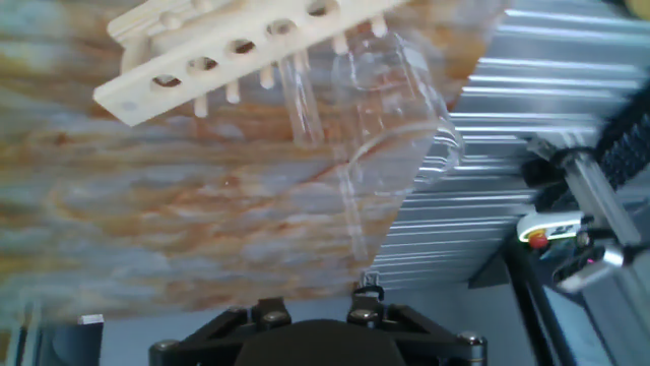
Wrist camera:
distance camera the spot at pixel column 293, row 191 59.4 cm
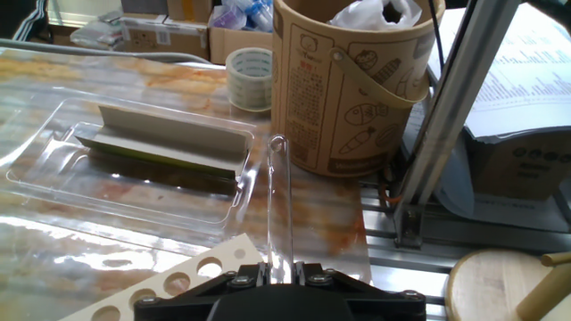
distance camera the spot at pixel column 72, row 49 72.3 cm
